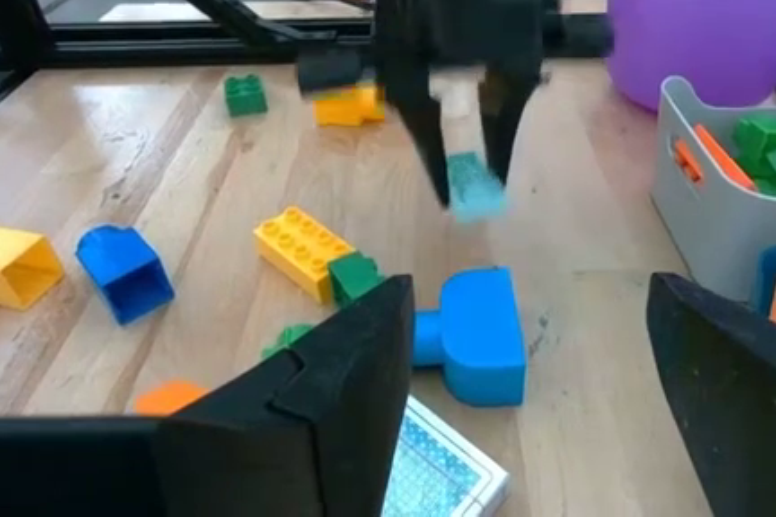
| length of the blue brick at column 117, row 257 | 5.5 cm |
| the green brick at column 352, row 268 → the yellow brick at column 297, row 245 length | 5.1 cm |
| the yellow brick at column 297, row 245 camera distance | 34.0 cm |
